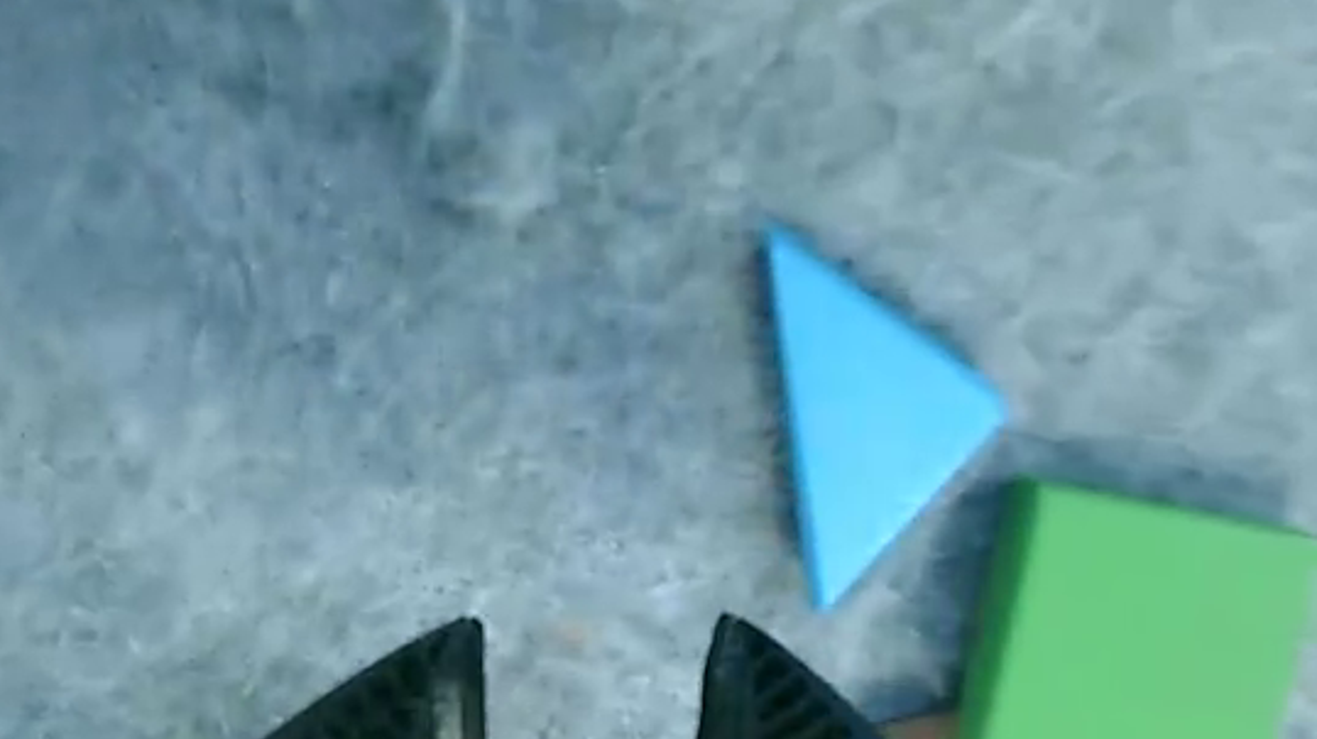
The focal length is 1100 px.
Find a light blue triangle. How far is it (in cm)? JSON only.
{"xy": [862, 409], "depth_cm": 12.5}
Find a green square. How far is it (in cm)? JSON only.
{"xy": [1137, 637], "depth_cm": 13.1}
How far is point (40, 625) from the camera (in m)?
0.148
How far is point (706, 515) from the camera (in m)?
0.140
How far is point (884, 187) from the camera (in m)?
0.123
